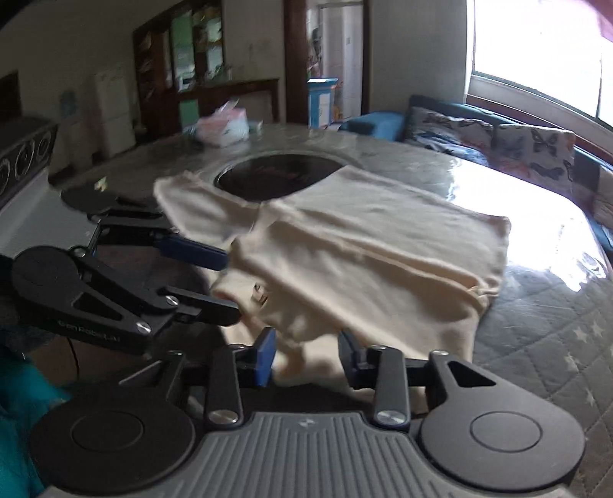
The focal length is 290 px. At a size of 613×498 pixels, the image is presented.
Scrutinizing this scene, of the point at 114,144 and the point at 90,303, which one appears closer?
the point at 90,303

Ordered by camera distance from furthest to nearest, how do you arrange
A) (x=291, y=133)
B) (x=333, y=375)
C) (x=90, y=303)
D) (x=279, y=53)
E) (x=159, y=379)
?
1. (x=279, y=53)
2. (x=291, y=133)
3. (x=333, y=375)
4. (x=90, y=303)
5. (x=159, y=379)

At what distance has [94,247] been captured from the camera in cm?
14.5

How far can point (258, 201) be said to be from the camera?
38.8 cm

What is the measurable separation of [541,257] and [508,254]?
59 mm

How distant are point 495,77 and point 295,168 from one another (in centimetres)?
264.7

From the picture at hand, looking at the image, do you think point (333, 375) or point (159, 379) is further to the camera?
point (333, 375)

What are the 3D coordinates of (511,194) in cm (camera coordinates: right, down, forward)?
(38.4, -13.4, 42.2)

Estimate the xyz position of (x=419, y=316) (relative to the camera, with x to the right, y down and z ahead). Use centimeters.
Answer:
(8.8, 3.9, 20.9)

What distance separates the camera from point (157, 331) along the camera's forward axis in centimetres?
12.8

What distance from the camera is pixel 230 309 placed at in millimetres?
178

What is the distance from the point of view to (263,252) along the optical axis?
26.6 cm

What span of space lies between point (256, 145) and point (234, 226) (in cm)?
38.1

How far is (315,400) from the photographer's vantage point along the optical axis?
16.7 centimetres

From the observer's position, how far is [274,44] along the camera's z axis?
206.4 cm

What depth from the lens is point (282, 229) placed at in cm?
29.2

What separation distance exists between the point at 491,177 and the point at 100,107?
438.0 centimetres

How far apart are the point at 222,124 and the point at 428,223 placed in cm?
54.1

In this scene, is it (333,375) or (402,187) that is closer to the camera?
(333,375)

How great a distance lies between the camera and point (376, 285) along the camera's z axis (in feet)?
0.78

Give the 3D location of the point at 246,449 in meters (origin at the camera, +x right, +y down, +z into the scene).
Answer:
(-0.011, 0.035, 0.045)

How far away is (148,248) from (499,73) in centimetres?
299.1

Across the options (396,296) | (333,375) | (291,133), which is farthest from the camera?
(291,133)
